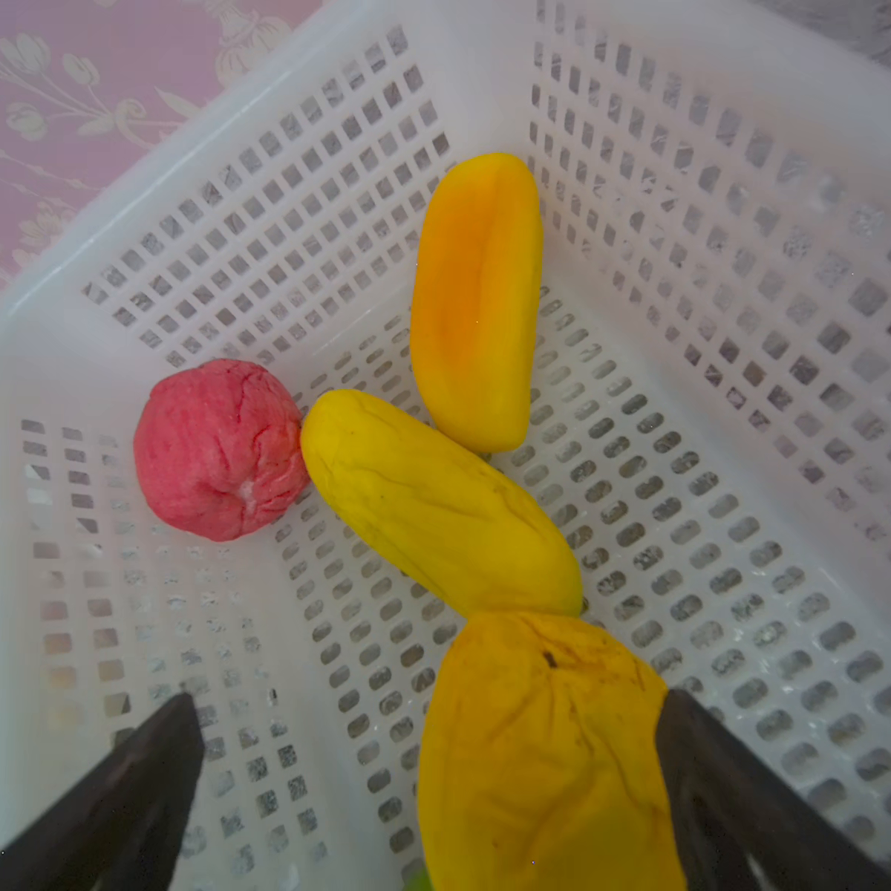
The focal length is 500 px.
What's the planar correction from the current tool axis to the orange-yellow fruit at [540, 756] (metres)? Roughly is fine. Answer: 0.03 metres right, 0.03 metres down.
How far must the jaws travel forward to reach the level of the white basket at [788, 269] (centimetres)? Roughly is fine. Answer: Approximately 8 centimetres.
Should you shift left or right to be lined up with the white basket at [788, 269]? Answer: Right.
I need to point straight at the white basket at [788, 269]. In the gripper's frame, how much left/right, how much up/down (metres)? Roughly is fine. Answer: 0.10 metres right, 0.06 metres up.
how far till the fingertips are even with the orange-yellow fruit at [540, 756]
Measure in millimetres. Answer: Approximately 12 millimetres.
